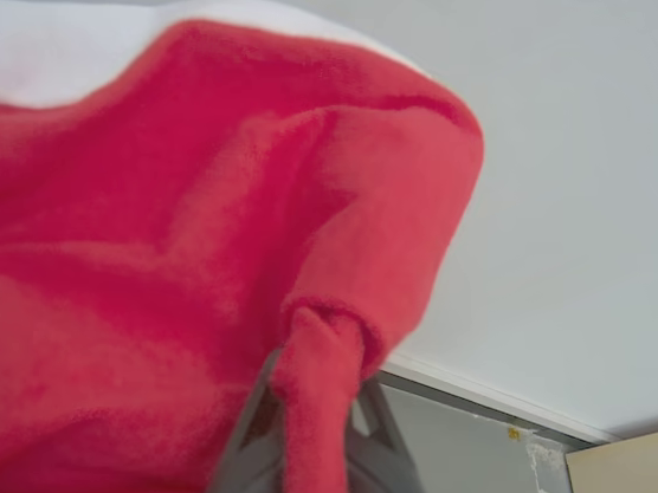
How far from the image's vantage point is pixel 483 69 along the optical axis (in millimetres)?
338

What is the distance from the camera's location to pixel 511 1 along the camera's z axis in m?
0.311

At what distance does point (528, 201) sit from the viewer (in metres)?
0.419

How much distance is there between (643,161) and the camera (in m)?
0.386

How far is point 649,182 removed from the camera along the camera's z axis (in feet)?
1.313

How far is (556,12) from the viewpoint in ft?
1.032

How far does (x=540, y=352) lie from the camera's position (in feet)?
1.872

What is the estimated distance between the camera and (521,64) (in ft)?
1.105
